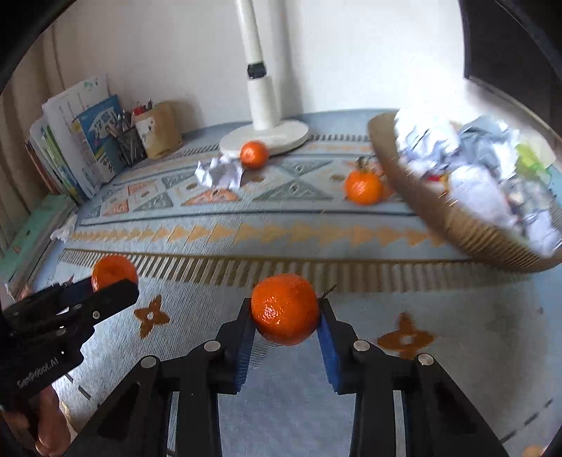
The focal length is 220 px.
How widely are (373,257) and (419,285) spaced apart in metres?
0.045

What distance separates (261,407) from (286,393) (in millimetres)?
18

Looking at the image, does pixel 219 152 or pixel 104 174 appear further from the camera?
pixel 104 174

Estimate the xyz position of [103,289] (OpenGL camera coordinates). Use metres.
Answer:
(-0.112, -0.025, -0.098)

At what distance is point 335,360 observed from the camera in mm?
72

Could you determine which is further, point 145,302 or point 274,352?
point 145,302

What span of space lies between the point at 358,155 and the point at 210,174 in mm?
206

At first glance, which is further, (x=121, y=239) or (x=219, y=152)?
(x=219, y=152)

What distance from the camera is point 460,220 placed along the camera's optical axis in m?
0.101

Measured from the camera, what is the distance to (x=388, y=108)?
13.20 inches

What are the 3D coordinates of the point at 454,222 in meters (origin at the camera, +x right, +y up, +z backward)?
(0.111, 0.017, -0.108)

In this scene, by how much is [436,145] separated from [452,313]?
135mm

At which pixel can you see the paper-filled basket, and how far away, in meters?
[439,224], 0.125 meters

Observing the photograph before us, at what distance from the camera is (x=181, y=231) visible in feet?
0.714

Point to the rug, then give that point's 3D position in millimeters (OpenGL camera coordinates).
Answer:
[316, 239], at (29, 8, -186)

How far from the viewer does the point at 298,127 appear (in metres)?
0.337

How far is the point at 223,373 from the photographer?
66 mm

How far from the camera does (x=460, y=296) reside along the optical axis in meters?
0.128

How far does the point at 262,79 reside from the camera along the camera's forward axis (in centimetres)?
27.9
